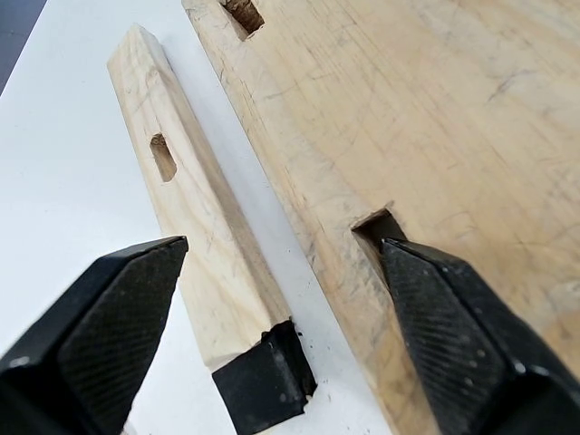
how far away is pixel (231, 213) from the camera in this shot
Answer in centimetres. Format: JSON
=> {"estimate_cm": 13.6}
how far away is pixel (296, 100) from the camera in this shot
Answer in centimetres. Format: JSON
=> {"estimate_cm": 12.2}
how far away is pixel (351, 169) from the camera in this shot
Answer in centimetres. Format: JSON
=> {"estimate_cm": 10.8}
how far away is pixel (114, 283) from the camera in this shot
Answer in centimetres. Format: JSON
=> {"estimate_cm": 6.3}
